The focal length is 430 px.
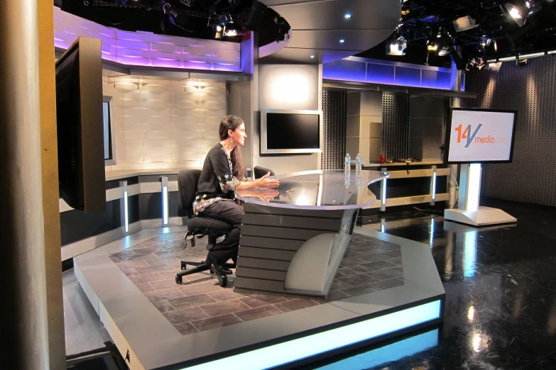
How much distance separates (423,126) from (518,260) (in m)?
3.99

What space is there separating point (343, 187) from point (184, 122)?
358 cm

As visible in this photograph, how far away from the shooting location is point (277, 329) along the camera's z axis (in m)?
2.64

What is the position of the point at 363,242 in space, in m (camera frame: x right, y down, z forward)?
(1.01, 0.67, 5.11)

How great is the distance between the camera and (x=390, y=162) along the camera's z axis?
7.78 metres

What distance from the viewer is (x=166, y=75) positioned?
588cm

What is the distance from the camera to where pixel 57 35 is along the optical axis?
15.7 feet

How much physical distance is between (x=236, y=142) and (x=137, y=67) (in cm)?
281

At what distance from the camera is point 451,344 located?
2920mm

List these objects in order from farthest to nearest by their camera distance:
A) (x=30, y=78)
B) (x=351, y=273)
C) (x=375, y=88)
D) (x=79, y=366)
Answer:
(x=375, y=88), (x=351, y=273), (x=79, y=366), (x=30, y=78)

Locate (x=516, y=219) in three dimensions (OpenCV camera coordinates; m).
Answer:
(3.97, 0.57, 7.21)

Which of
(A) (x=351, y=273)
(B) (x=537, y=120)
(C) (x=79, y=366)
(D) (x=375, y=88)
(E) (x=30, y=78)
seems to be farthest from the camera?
(B) (x=537, y=120)

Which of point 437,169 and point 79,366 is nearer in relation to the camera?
point 79,366

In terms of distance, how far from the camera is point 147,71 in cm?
574

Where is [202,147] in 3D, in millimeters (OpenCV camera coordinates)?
(-1178, -578, 6715)

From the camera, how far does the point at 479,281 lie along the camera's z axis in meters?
4.18

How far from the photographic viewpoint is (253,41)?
614 centimetres

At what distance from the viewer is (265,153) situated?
6355mm

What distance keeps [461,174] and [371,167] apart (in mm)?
1472

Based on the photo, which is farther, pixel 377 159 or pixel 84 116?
pixel 377 159

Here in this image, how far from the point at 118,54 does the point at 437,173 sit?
5.99 m

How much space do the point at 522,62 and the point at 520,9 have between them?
334 centimetres

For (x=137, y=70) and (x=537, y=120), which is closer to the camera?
(x=137, y=70)
